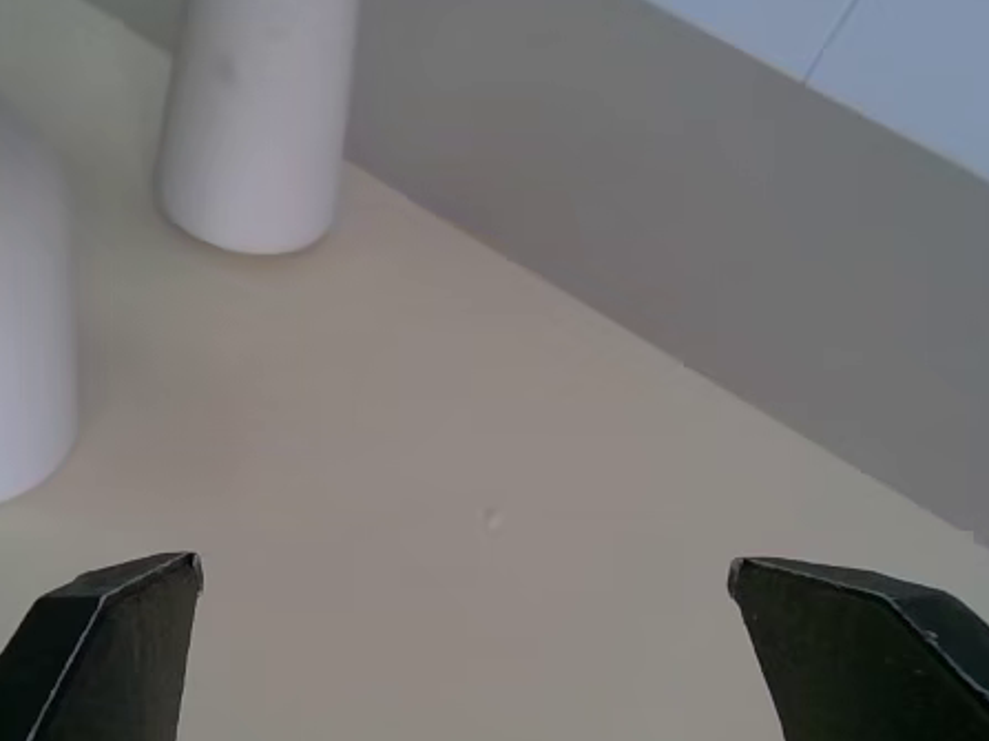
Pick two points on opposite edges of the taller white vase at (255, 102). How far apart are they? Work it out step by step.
Actual size ≈ 7.3 cm
Edge pixels: (168, 91), (348, 115)
Size in the image = √((348 − 168)² + (115 − 91)²) = 182 px
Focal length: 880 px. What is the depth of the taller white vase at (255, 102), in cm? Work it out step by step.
Depth = focal length × actual size / size in the image = 880 × 7.3 / 182 = 35.3 cm
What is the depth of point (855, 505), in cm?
42.1
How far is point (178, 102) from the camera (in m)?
0.342
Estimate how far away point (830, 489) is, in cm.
42.2
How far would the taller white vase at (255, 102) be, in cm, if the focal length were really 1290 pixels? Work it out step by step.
Depth = focal length × actual size / size in the image = 1290 × 7.3 / 182 = 51.7 cm
